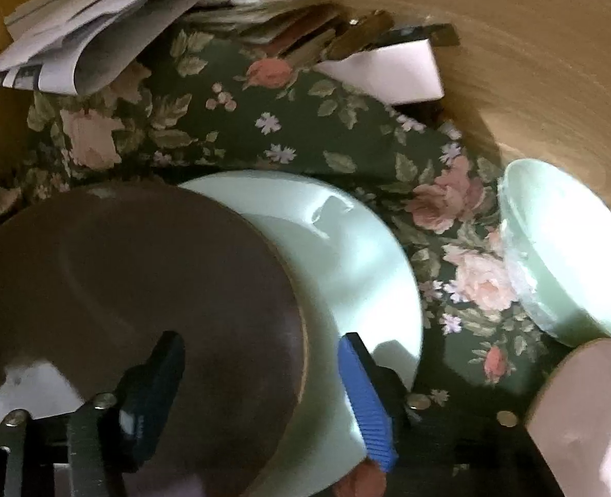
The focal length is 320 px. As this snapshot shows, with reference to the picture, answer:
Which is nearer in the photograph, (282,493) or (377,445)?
(377,445)

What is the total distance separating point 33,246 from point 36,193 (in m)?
0.100

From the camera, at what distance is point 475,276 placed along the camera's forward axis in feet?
0.558

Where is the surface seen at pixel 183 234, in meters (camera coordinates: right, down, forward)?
(-0.068, -0.008, 0.170)

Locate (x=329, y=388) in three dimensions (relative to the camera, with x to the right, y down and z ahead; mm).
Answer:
(12, 63, 134)

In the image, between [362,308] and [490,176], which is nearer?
[362,308]

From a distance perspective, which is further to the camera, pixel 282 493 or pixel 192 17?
pixel 192 17

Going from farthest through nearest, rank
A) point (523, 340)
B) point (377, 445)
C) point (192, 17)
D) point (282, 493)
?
point (523, 340)
point (192, 17)
point (282, 493)
point (377, 445)

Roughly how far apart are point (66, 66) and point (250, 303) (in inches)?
5.45

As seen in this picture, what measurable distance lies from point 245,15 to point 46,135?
0.175 metres

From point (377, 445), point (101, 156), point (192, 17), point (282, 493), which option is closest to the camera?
point (377, 445)

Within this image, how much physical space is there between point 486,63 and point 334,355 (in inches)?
8.52

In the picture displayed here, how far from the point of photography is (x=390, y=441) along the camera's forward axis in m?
0.066

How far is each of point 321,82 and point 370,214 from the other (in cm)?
7.4

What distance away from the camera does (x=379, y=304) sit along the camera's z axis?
151 millimetres

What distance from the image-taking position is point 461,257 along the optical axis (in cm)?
17.9

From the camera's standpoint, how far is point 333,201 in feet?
0.589

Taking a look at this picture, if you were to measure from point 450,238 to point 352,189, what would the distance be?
70 millimetres

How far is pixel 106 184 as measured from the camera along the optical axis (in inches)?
7.15

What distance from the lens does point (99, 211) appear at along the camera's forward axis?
174 millimetres

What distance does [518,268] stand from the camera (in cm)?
14.9

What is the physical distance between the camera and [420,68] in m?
0.142

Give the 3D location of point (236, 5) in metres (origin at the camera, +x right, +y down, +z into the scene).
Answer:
(-0.030, -0.126, 0.126)
